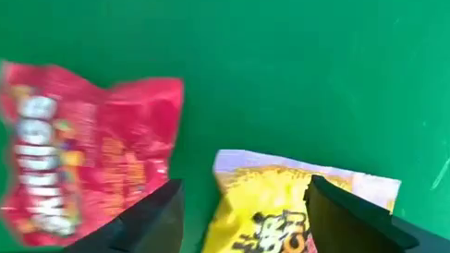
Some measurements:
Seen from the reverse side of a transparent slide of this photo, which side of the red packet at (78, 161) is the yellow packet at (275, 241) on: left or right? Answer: left
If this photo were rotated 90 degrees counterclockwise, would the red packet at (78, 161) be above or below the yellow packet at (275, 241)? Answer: below
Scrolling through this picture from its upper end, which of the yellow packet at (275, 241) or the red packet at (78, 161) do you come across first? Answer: the red packet
